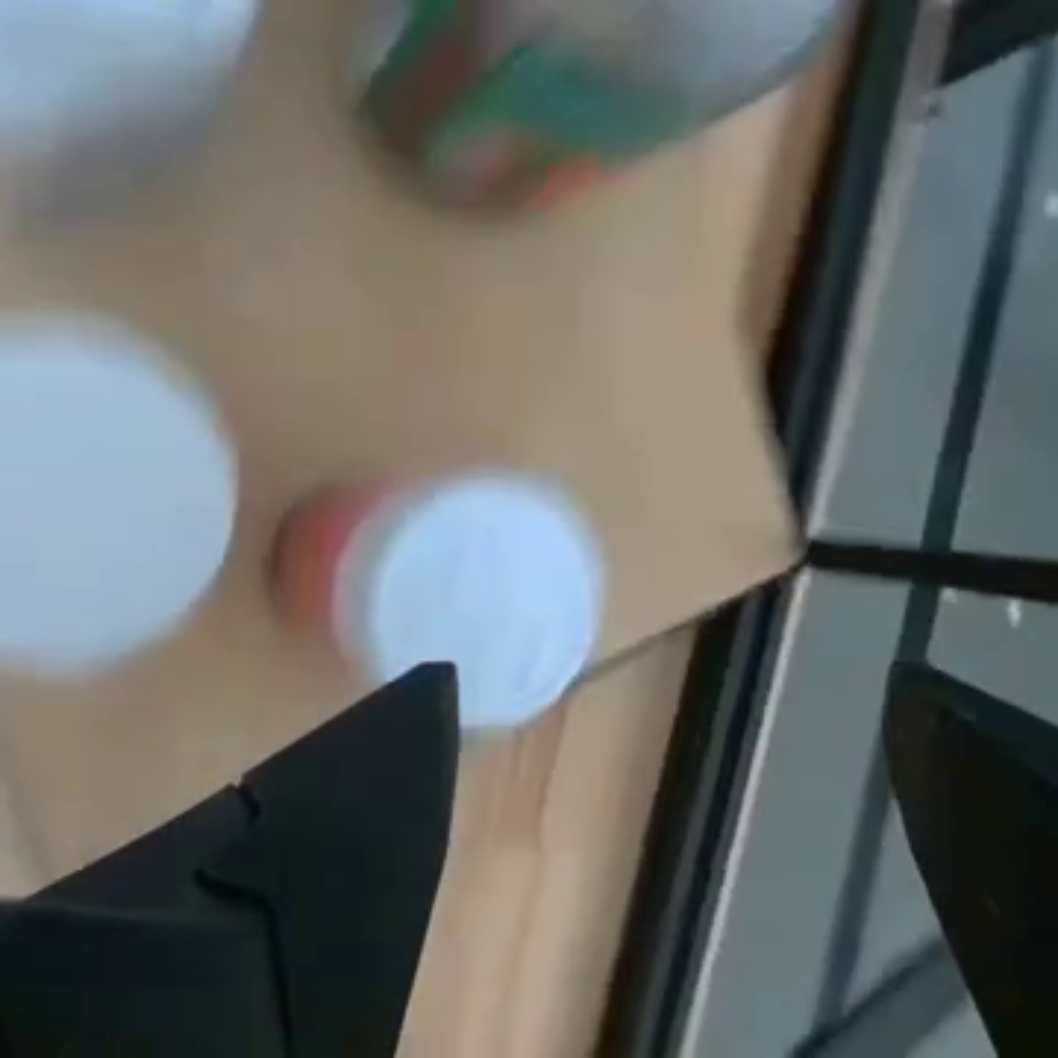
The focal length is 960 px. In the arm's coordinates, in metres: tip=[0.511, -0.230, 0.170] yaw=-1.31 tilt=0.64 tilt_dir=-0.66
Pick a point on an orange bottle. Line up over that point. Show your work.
Orange bottle: pixel (445, 589)
Going straight down, the gripper lands at: (505, 654)
Gap right in the picture ≈ -0.011 m
Gap up in the picture ≈ 0.010 m
Picture right, in the arm's axes = (cos(yaw), sin(yaw)) = (cos(-1.31), sin(-1.31)) = (0.258, -0.966)
Picture up, in the arm's axes = (-sin(yaw), cos(yaw)) = (0.966, 0.258)
Move = gap right × picture right + gap up × picture up = -0.011 × (0.258, -0.966) + 0.010 × (0.966, 0.258) = (0.007, 0.013) m
New position = tip + move = (0.511, -0.230) + (0.007, 0.013) = (0.518, -0.217) m
Length of the move = √(0.007² + 0.013²) = 0.015 m
Lined up to begin with (within 0.02 m)? 0.015 < 0.02, so yes
